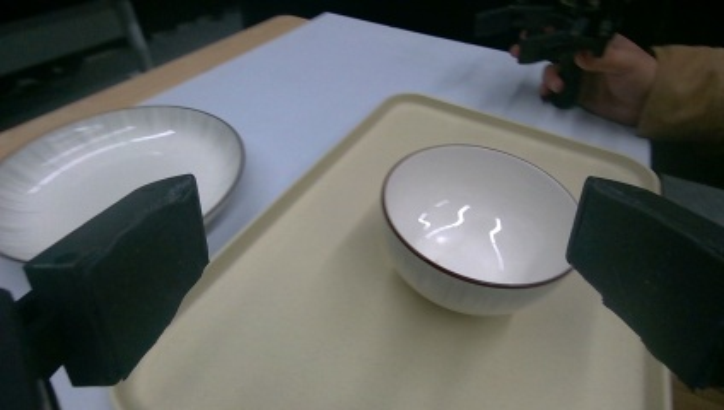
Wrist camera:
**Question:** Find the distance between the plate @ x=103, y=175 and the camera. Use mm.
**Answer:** 311 millimeters

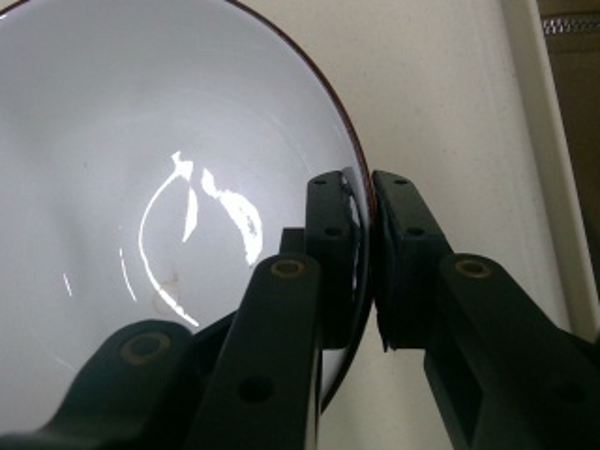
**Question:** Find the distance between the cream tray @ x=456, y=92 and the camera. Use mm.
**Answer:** 145 millimeters

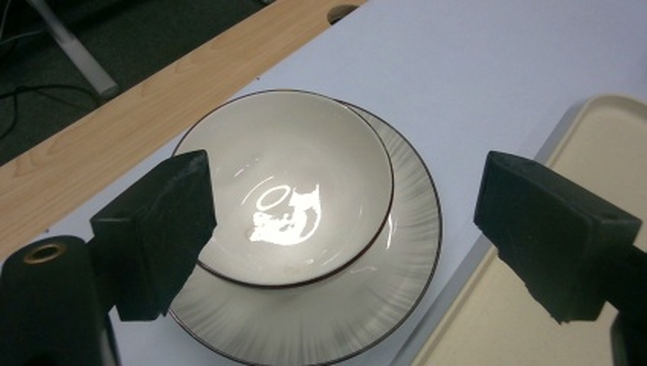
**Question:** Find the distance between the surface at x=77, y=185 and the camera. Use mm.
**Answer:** 276 millimeters

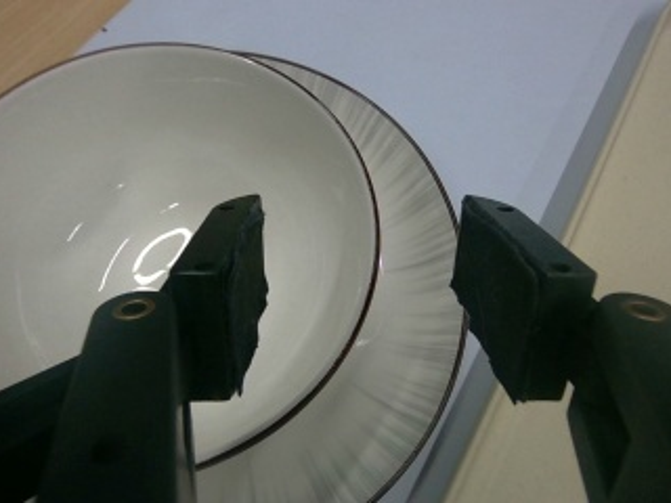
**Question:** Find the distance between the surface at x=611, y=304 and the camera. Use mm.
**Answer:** 74 millimeters

